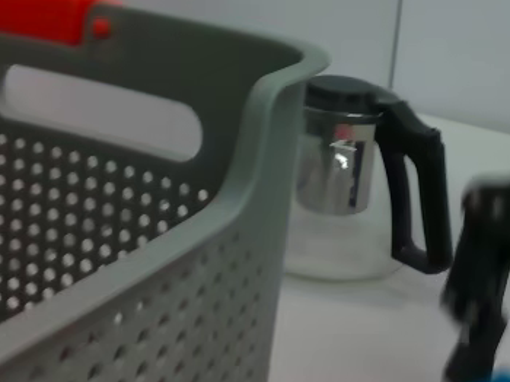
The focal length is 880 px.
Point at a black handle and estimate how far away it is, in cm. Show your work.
Pixel: (402, 136)
Endpoints: (404, 103), (428, 273)
Size in the image = √((428 - 404)² + (273 - 103)²) = 172 px
Real size ≈ 10.8 cm
Distance = focal length × real size / size in the image = 880 × 10.8 / 172 = 55.3 cm
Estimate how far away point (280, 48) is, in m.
0.350
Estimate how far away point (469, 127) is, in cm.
97.3
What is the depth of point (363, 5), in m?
0.920
